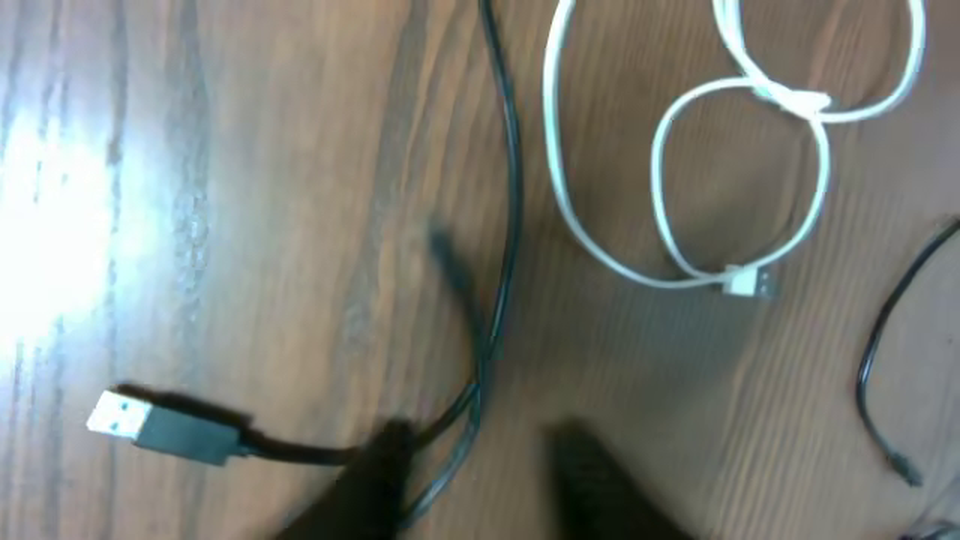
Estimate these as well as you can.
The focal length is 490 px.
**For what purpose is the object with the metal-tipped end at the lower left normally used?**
Charging devices or transferring data.

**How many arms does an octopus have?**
An octopus has eight arms.

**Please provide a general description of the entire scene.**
Several black and white cables lie loosely on a brown wood-grain surface, with some of their connectors visible. A bright reflection of light appears on the left side, and blurred dark gripper fingers are visible at the bottom edge.

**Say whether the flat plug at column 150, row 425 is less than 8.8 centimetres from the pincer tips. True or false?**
False.

